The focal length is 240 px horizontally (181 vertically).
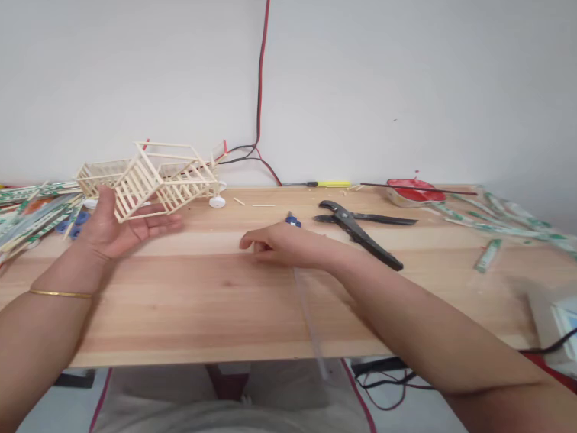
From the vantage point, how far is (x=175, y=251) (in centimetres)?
36.0

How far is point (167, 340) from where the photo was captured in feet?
0.91

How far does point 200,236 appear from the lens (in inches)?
15.46

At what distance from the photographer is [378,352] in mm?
343

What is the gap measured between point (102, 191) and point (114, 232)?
74mm

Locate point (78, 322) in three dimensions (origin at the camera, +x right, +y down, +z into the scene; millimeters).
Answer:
(-227, 159, 229)

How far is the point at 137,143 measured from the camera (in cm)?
21.0

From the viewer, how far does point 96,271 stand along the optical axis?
25.7 cm

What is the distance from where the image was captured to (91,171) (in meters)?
0.38

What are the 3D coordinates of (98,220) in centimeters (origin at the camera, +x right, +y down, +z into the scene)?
(-23.1, 1.0, 25.0)

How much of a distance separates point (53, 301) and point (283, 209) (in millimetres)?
399

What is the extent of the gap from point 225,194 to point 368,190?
327 millimetres

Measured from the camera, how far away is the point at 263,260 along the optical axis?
0.36m

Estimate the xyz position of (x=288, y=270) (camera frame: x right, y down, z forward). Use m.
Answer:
(-0.004, 0.104, 0.382)

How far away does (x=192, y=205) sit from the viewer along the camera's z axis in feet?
1.50
